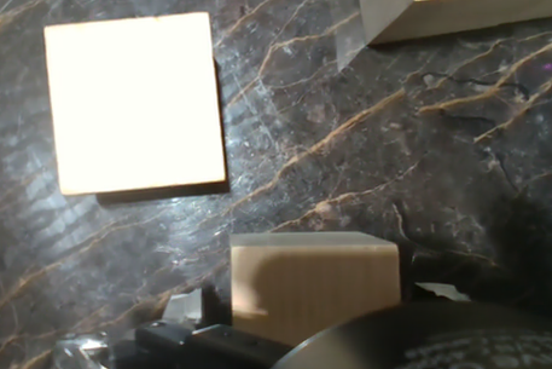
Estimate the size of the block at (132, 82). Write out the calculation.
Real size: about 5.9 cm
Edge pixels: (126, 19), (143, 188)
Apparent size = sqrt((143 - 126)^2 + (188 - 19)^2) = 170 px
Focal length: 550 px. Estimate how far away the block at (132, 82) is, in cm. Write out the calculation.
Distance = focal length * real size / apparent size = 550 * 5.9 / 170 = 19.1 cm
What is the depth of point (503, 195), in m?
0.248
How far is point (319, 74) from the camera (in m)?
0.250
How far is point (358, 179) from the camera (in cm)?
24.8
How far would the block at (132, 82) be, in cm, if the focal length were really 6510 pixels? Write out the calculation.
Distance = focal length * real size / apparent size = 6510 * 5.9 / 170 = 225.9 cm
